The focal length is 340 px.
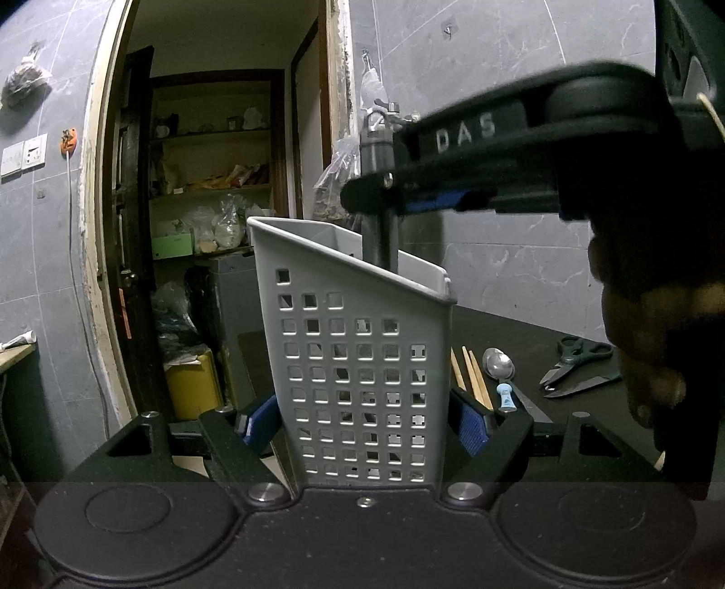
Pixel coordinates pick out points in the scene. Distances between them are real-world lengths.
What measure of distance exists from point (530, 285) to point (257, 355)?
1.626ft

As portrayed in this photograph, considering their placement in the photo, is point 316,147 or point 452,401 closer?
point 452,401

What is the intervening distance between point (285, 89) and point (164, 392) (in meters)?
1.958

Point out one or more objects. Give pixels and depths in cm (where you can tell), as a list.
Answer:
- grey perforated utensil holder (358, 363): 12.5 cm
- doorway (204, 227): 190.5 cm
- black counter (535, 345): 47.0 cm
- knife (585, 385): 32.0 cm
- spatula handle (379, 240)
- spoon (499, 367): 37.7 cm

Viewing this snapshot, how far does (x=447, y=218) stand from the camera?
0.765 metres

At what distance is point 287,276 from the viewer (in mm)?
122

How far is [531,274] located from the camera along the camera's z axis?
57.7 centimetres

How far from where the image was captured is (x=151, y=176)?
164.9cm

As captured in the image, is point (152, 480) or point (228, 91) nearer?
point (152, 480)

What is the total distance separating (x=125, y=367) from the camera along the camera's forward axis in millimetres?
794

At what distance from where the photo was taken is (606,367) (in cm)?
35.8

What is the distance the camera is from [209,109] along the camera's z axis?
1.762 meters

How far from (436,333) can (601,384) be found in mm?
323

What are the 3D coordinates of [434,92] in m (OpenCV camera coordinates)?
(0.167, -0.549, 0.699)

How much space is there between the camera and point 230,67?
1.632 meters

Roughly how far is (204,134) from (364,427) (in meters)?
2.224

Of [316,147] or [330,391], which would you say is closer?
[330,391]

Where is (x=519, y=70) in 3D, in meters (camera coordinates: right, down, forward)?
(0.287, -0.459, 0.470)
